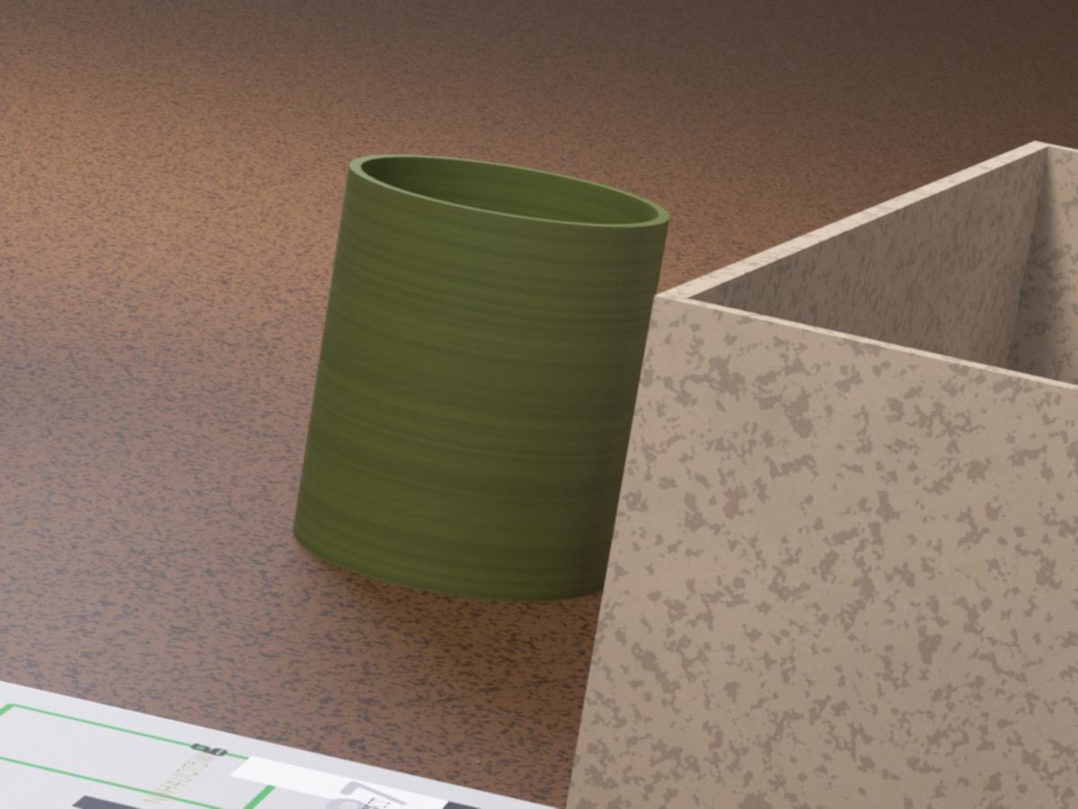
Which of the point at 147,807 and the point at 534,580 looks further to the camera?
the point at 534,580

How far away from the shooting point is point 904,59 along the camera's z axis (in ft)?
7.966

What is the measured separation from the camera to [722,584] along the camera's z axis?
776mm

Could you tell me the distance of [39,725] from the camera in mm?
636

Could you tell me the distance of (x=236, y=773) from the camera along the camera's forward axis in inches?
24.74

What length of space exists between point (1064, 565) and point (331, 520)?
0.288m

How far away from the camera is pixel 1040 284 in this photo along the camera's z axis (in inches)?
44.38

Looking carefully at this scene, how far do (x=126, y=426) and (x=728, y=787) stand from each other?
0.367 metres

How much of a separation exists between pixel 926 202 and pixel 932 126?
1149 millimetres

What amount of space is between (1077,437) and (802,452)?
0.056m

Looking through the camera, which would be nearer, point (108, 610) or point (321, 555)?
point (108, 610)

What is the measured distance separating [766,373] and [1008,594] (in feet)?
0.215

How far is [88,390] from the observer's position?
114.3 cm

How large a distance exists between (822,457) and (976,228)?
29.2cm

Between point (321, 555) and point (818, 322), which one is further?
point (321, 555)

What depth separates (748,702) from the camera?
77.8 cm

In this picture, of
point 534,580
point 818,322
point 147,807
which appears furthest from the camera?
point 534,580

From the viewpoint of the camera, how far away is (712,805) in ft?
2.572

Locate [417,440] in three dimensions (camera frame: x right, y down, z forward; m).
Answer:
(-0.031, 0.009, 0.976)

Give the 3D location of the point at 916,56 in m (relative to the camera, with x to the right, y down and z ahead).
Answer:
(0.244, -0.225, 2.462)

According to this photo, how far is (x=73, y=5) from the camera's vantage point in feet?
6.610

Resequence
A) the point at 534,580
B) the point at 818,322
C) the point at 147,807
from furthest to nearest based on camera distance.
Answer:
the point at 534,580 > the point at 818,322 > the point at 147,807

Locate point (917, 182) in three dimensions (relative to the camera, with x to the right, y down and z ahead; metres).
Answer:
(0.187, -0.110, 1.884)
